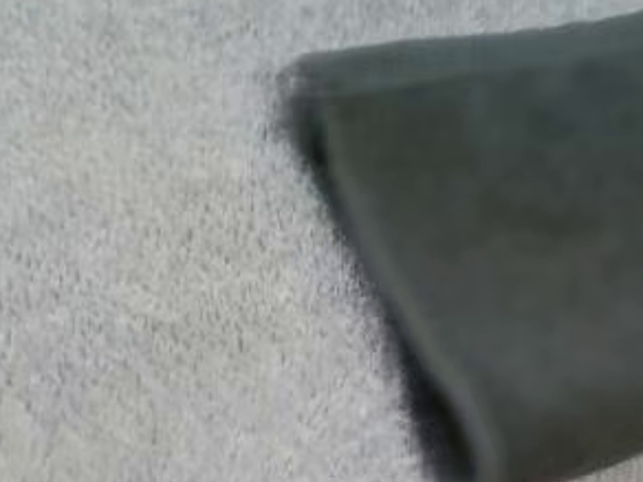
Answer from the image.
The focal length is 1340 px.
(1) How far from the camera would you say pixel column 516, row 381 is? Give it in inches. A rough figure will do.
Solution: 15 in
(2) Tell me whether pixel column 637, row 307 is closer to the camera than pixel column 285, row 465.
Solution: No
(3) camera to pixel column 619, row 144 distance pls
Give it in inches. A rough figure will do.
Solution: 17 in
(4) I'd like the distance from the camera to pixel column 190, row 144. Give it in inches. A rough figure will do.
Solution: 15 in
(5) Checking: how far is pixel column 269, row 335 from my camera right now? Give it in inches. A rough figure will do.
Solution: 14 in
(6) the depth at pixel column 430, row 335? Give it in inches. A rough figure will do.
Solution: 15 in
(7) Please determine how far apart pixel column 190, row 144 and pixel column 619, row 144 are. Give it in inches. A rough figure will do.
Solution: 6 in
